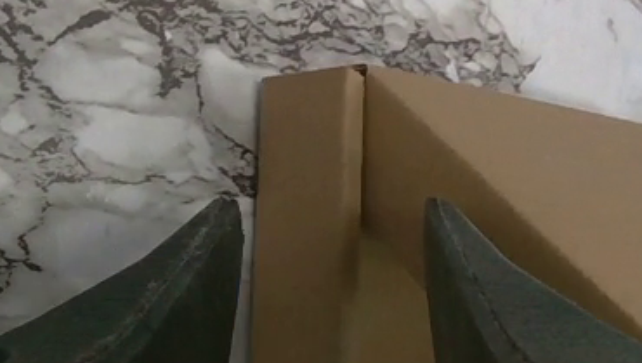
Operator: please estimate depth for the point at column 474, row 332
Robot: 8.9cm
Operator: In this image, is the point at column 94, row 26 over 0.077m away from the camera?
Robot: yes
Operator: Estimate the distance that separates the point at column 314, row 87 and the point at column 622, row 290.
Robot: 8.1cm
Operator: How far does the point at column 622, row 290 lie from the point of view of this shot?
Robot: 15.0cm
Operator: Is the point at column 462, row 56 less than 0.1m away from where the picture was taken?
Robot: no
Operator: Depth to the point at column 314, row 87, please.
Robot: 17.7cm
